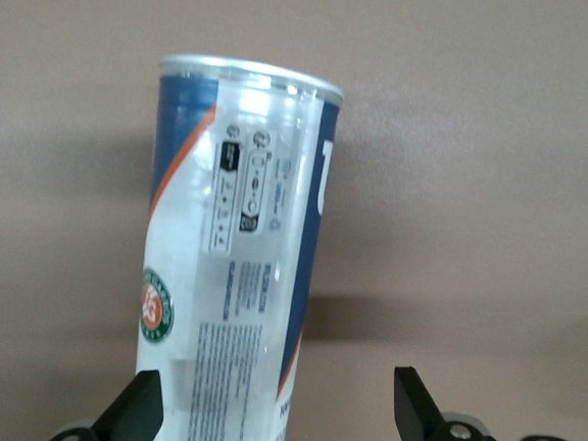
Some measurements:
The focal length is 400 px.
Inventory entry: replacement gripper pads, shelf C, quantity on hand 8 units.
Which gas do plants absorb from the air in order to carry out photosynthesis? Plants absorb carbon dioxide for photosynthesis.
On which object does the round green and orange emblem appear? The emblem is on the side of the can.
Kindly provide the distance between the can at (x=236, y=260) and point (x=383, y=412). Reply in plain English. It comes to 15.3 centimetres.
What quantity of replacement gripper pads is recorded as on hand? 8 units
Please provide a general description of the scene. A can with white, blue and orange markings stands slightly tilted in the view against a plain brownish background. Printed text and symbols cover part of its side. Two black gripper fingers are visible at the bottom of the photo.
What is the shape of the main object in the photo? The main object is cylindrical.
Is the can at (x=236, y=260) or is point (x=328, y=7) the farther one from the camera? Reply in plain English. It's point (x=328, y=7).
